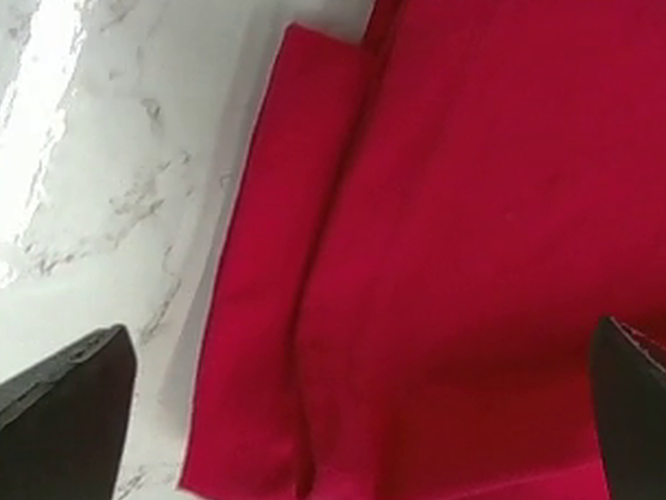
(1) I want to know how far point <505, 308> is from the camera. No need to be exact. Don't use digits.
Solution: Twenty-two centimetres
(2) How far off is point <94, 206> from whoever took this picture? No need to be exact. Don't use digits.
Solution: Twenty-one centimetres
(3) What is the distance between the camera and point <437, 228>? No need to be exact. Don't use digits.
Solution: Twenty-one centimetres
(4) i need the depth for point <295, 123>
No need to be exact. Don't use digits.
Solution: Twenty centimetres
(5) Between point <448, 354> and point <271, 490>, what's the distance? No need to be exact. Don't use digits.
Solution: Six centimetres
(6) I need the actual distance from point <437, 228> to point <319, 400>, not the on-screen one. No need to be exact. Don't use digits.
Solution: Five centimetres
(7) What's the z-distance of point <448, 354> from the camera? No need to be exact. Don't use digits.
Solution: Twenty-two centimetres
